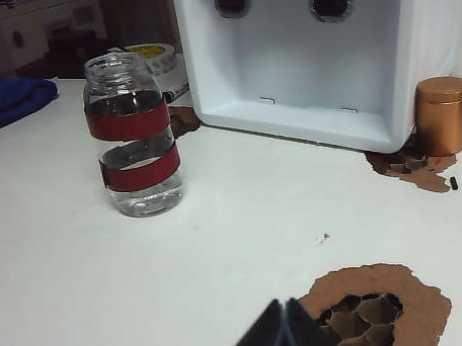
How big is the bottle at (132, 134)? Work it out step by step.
True span ≈ 13.5 cm
Edges: (110, 54), (155, 214)
Span in pixels = √((155 - 110)² + (214 - 54)²) = 166 px
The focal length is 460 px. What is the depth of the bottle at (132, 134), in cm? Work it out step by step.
Distance = focal length · true span / span in pixels = 460 · 13.5 / 166 = 37.4 cm
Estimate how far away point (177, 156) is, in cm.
40.6
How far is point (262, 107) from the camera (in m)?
0.543
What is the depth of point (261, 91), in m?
0.548
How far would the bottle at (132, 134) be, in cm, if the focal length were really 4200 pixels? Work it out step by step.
Distance = focal length · true span / span in pixels = 4200 · 13.5 / 166 = 341.6 cm
